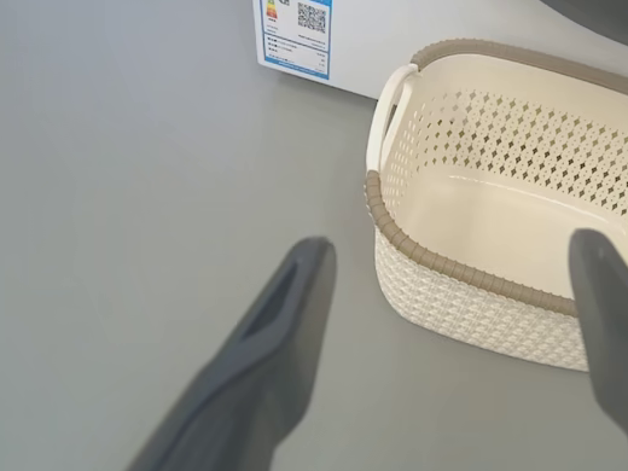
1. Relative to the spot at (348, 413), how far back does the spot at (7, 76) sit? Give it in mm. Just the number.
148
2. Estimate how far from the lens the spot at (238, 209) is. Give it in mm. Just the number.
518
3. closer to camera: the spot at (435, 237) or the spot at (370, 173)?
spot at (370, 173)
4. Is the spot at (191, 255) at less than 1000 mm from the camera? Return a boolean.
True
5. The spot at (512, 400) — depth? Give it in mm. Just the number.
435
